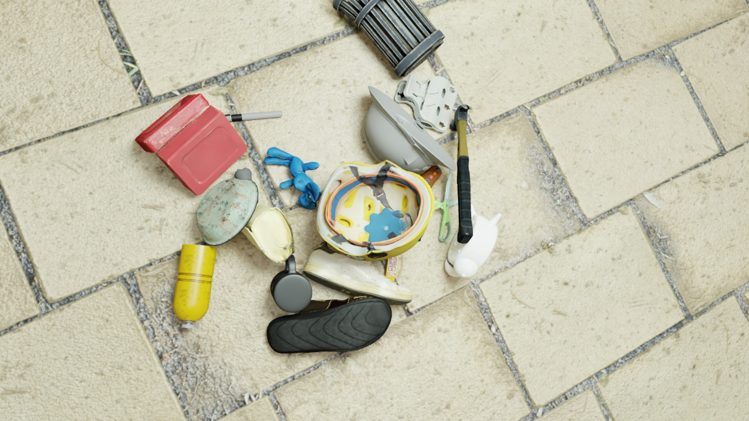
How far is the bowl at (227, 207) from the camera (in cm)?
108.8
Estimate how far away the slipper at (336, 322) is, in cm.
113.0
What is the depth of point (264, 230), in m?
1.060
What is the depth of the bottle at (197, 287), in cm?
108.9
